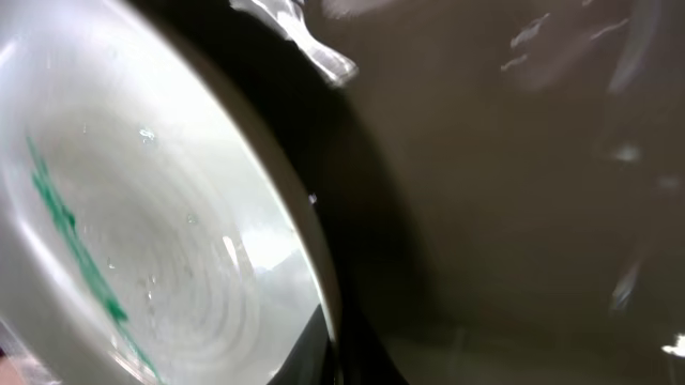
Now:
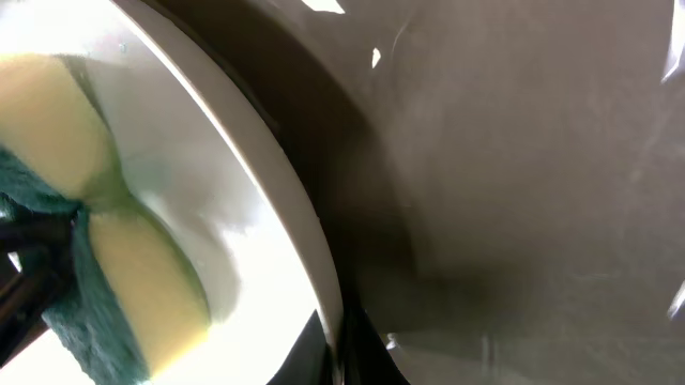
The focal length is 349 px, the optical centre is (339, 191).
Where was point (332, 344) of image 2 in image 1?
on the gripper
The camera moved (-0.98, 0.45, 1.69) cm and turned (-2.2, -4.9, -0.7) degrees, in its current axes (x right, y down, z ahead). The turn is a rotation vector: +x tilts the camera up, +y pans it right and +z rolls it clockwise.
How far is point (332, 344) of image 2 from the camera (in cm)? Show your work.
In image 1: it moves with the camera, so can't triangulate
Estimated depth: about 7.4 cm
